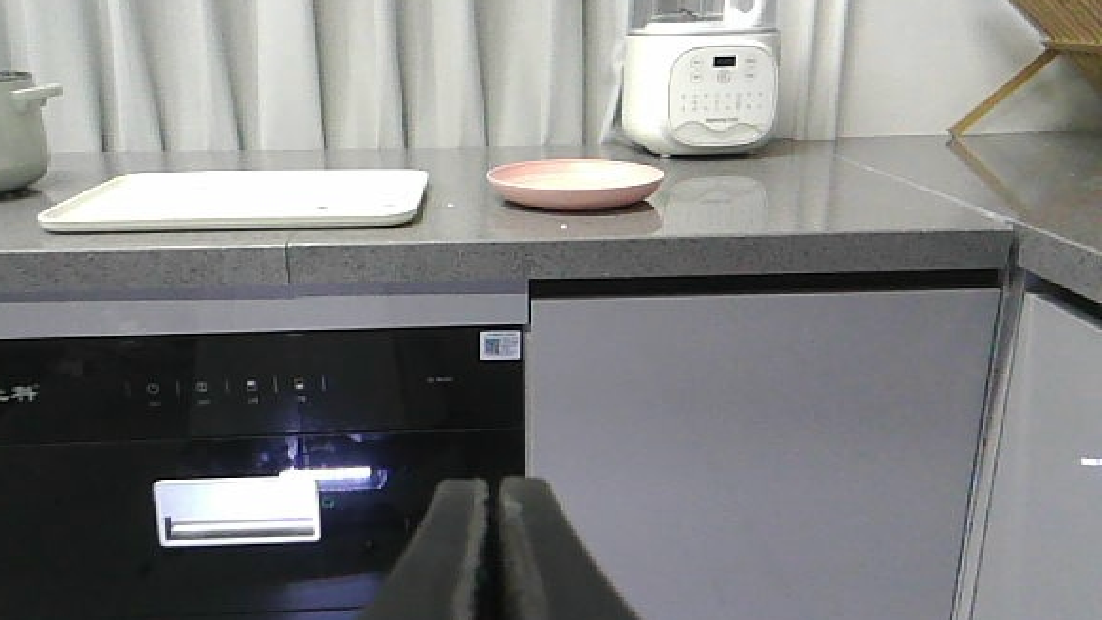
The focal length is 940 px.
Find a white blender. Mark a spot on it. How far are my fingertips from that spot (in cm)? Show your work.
Where the fingertips would meet: pixel (491, 547), depth ~ 12.0 cm
White blender: pixel (698, 82), depth ~ 125.1 cm
Ahead = object depth - fingertip depth = 125.1 - 12.0 = 113.1 cm
Right of the fingertips ~ 27.6 cm
Down from the fingertips ~ -33.8 cm
Distance = sqrt(ahead**2 + right**2 + down**2) = sqrt(113.1**2 + 27.6**2 + (-33.8)**2) = 121.2 cm
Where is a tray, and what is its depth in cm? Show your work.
Location: (219, 200)
Edges: (59, 203), (421, 196)
Size in pixels = sqrt((421 - 59)**2 + (203 - 196)**2) = 362 px
True size ~ 38.0 cm
Distance from the camera = focal length * true size / size in pixels = 940 * 38.0 / 362 = 98.7 cm
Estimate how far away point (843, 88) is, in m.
1.46
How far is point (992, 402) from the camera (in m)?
0.94
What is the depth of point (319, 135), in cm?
147.2
